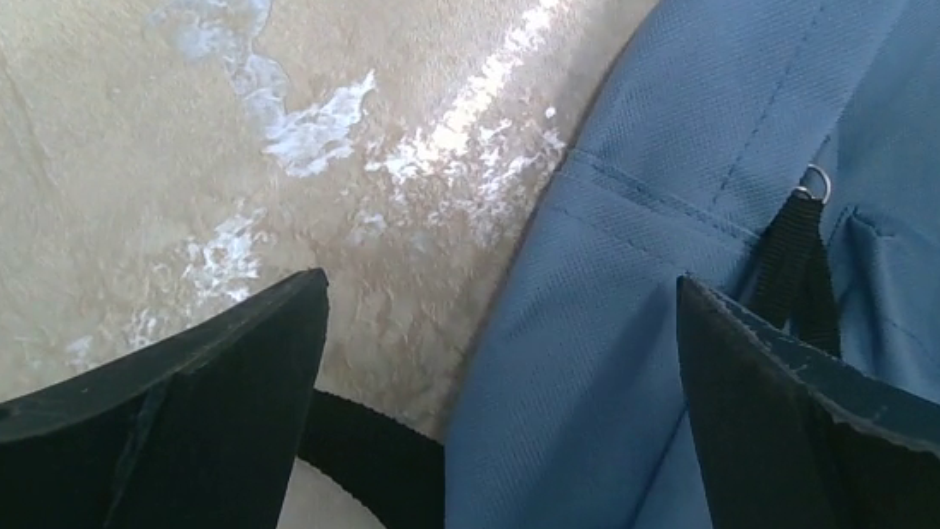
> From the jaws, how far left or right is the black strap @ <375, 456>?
Approximately 0.033 meters left.
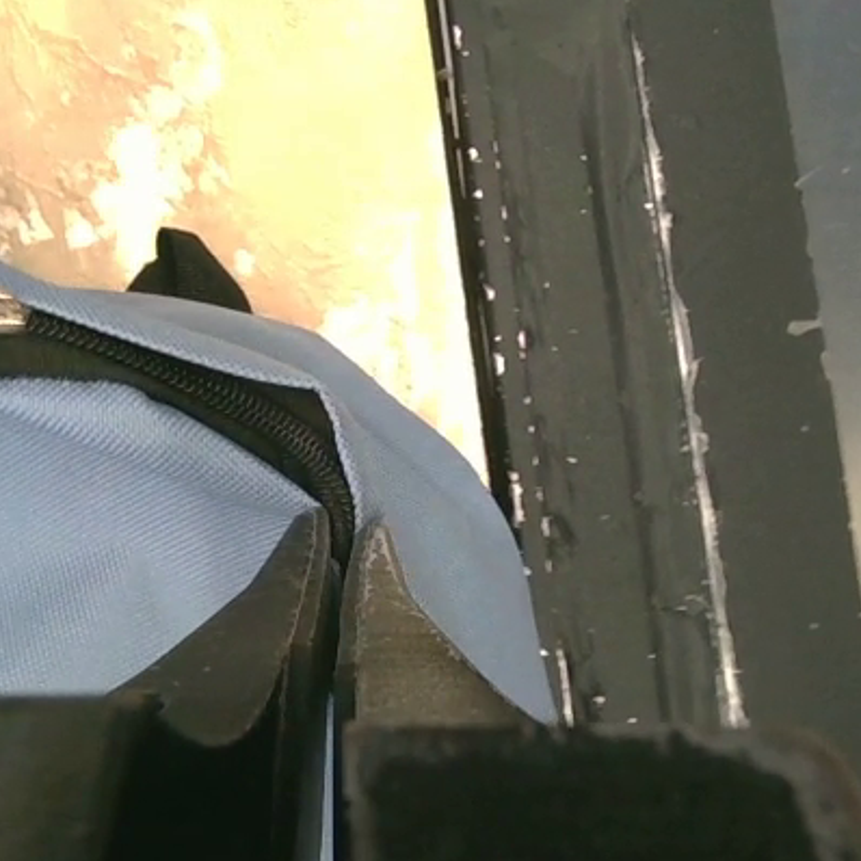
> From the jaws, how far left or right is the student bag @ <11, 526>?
Approximately 0.070 meters left.
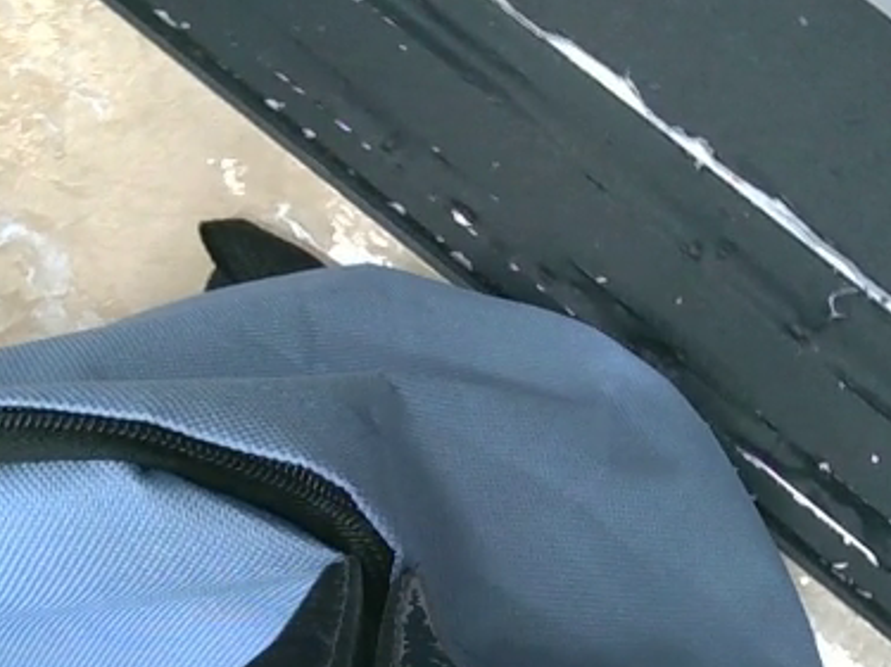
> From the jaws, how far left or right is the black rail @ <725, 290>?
Approximately 0.085 meters right.
